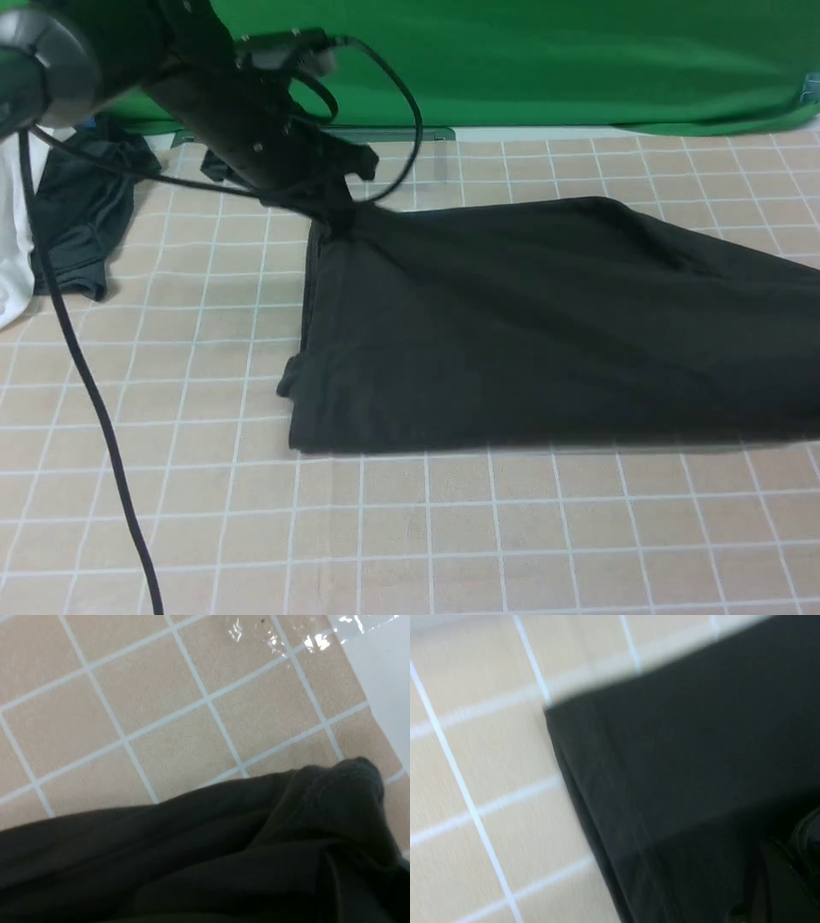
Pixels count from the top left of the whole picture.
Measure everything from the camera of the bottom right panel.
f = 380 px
Question: How far off is the shirt at x=703, y=743 from whoever took this picture?
[A] 40.4 centimeters
[B] 19.2 centimeters
Answer: [B]

Question: distance from camera to pixel x=607, y=737?
[A] 18.2 centimeters
[B] 8.9 centimeters
Answer: [A]

Question: Let me know the depth of pixel x=637, y=643.
[A] 40.0 centimeters
[B] 18.9 centimeters
Answer: [B]

Question: Need to know the nearer one: pixel x=809, y=714 or pixel x=528, y=840.
[A] pixel x=809, y=714
[B] pixel x=528, y=840
Answer: [B]

Question: I'm wondering how far pixel x=607, y=737 is from the shirt at x=703, y=743.
[A] 2.3 centimeters
[B] 4.9 centimeters
Answer: [B]

Question: How far is pixel x=541, y=857 from where the picture was taken?
[A] 11.4 centimeters
[B] 17.5 centimeters
Answer: [B]

Question: How far from pixel x=514, y=868 is pixel x=809, y=714?
[A] 8.9 centimeters
[B] 16.8 centimeters
Answer: [B]

